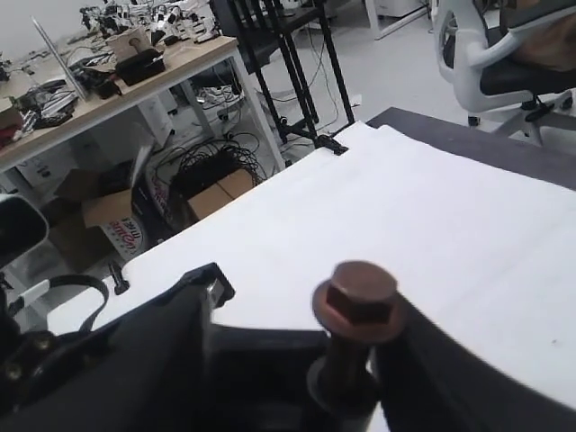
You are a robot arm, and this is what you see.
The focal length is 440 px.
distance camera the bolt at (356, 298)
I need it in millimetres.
~83 mm
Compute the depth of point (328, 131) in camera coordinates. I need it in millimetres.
~2469 mm
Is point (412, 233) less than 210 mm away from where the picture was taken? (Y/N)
N
